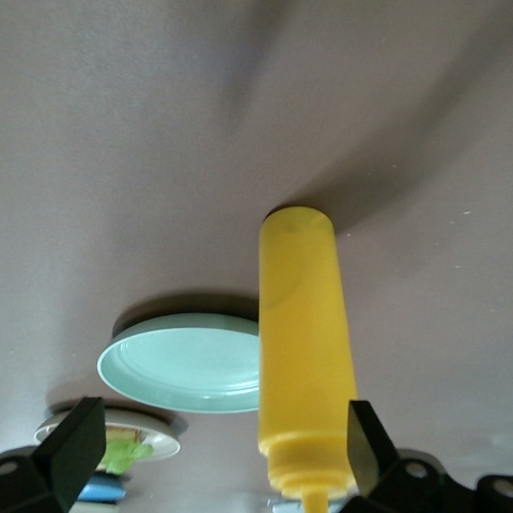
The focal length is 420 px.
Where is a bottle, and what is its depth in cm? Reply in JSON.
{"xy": [306, 362], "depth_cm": 18.5}
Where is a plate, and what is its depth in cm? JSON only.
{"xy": [183, 362], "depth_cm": 41.0}
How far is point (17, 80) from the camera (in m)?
0.189
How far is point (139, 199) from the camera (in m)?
0.247
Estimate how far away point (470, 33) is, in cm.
17.2
